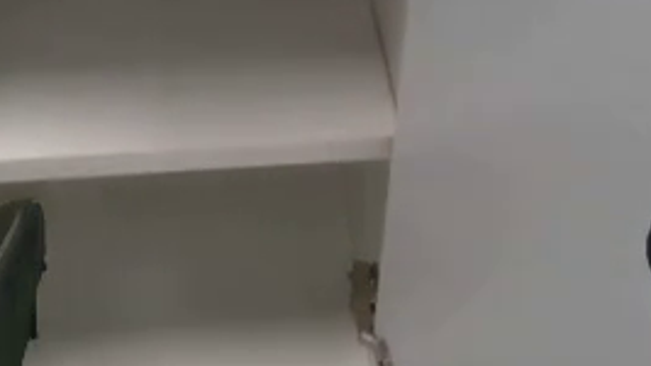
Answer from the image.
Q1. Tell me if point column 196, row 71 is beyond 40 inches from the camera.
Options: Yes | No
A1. No

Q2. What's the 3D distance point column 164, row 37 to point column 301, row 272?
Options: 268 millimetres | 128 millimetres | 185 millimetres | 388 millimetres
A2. 268 millimetres

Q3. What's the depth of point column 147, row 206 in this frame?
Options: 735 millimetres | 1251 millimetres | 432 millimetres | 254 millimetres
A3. 735 millimetres

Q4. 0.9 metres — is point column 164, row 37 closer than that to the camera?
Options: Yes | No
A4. Yes

